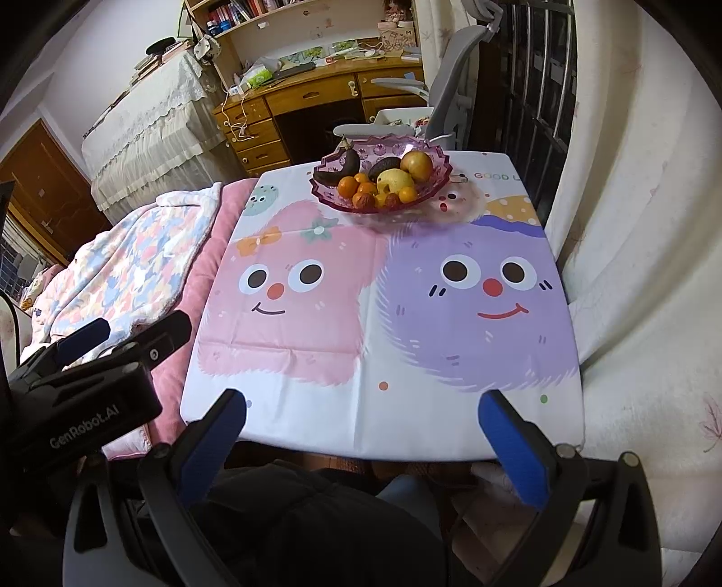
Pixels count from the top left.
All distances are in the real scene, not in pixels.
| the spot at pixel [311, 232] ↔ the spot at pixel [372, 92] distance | 106.8 centimetres |
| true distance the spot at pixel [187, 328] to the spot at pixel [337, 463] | 97.3 centimetres |
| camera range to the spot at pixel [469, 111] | 77.1 centimetres |
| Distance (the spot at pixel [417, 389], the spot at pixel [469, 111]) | 99.9 centimetres |
